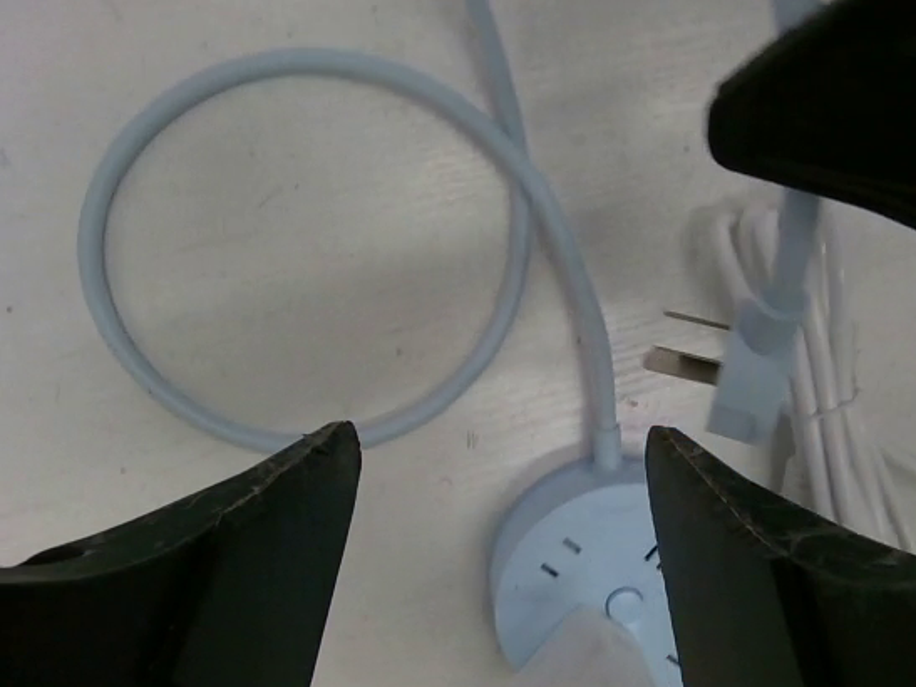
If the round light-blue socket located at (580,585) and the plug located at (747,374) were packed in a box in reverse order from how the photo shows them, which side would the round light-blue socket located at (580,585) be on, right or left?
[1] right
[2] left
1
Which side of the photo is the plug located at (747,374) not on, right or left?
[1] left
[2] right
1
